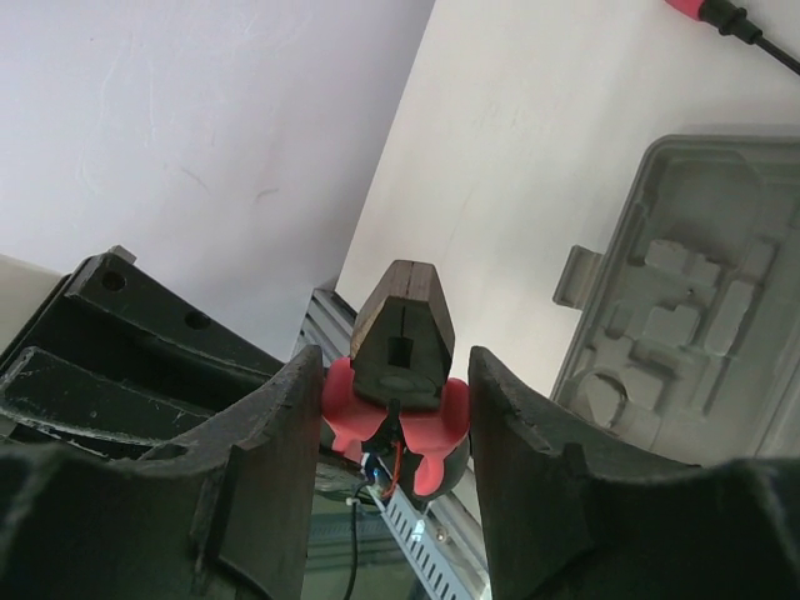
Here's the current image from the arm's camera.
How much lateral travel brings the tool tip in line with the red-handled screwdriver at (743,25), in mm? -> Just about 205 millimeters to the right.
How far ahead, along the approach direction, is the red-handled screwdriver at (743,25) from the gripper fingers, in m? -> 0.226 meters or so.
